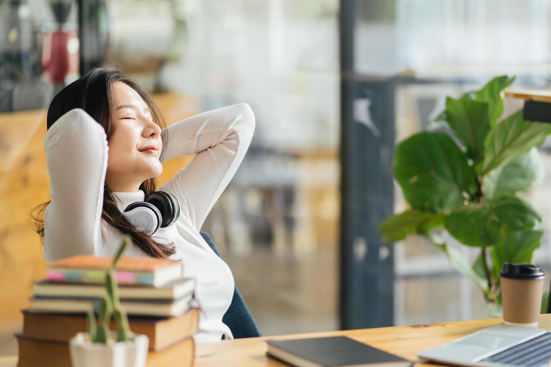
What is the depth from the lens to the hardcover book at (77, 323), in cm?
271.7
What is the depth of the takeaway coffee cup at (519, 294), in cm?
304.7
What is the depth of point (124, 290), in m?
2.700
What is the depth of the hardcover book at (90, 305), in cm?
270.1
